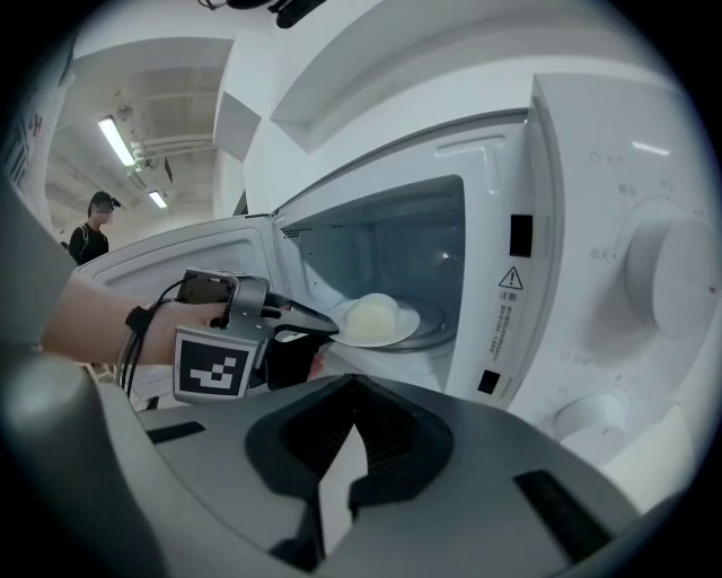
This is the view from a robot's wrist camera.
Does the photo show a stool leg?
Nope
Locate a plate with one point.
(407, 323)
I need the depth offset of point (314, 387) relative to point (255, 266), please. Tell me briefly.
-17.4 centimeters.
